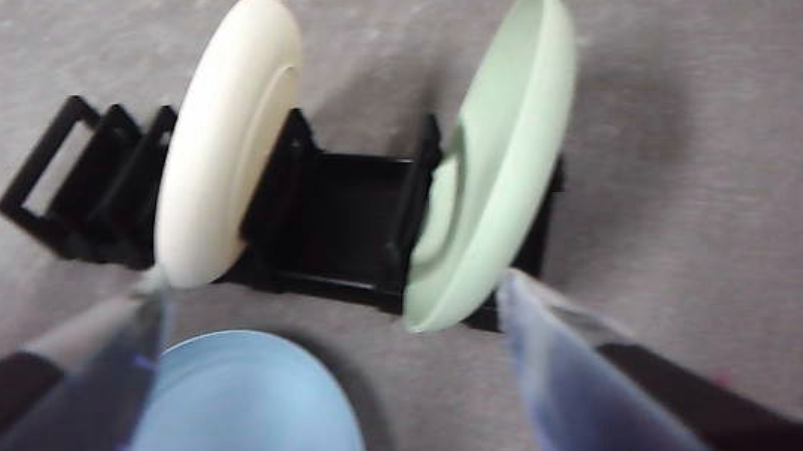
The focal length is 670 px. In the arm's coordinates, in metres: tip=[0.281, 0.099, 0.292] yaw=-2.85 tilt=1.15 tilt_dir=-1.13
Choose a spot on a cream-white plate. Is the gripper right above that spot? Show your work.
Cream-white plate: pixel (230, 155)
Going straight down, the gripper lands: below the image
Offset right in the image ≈ -0.098 m
Offset up in the image ≈ 0.171 m
Image right, in the arm's axes = (cos(yaw), sin(yaw)) = (cos(-2.85), sin(-2.85)) = (-0.958, -0.287)
Image up, in the arm's axes = (-sin(yaw), cos(yaw)) = (0.287, -0.958)
Move = offset right × image right + offset up × image up = -0.098 × (-0.958, -0.287) + 0.171 × (0.287, -0.958) = (0.143, -0.136) m
Goal = tip + move = (0.281, 0.099) + (0.143, -0.136) = (0.424, -0.037) m
Distance to move = √(0.143² + (-0.136)²) = 0.197 m
Lined up (within 0.02 m)? 0.197 ≥ 0.02, so no
